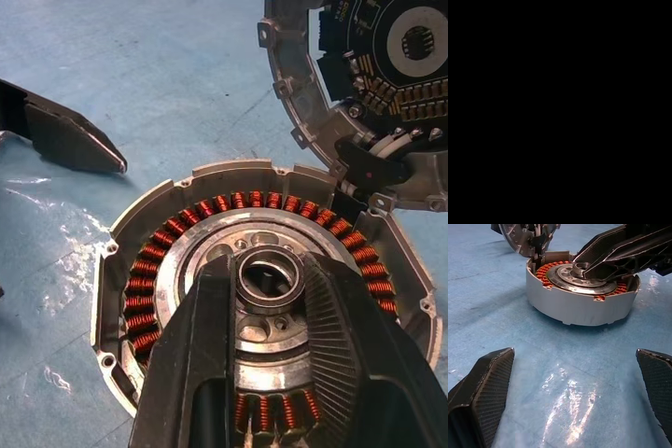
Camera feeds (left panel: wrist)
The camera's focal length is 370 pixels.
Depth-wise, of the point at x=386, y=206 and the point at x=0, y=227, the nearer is the point at x=386, y=206.
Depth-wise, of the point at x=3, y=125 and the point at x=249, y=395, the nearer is the point at x=249, y=395.
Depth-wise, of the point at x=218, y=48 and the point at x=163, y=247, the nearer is the point at x=163, y=247.
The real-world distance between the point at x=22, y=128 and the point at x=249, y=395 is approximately 16 cm.
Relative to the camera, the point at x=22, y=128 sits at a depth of 18 cm.
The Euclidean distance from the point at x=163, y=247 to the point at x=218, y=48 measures 19 cm.
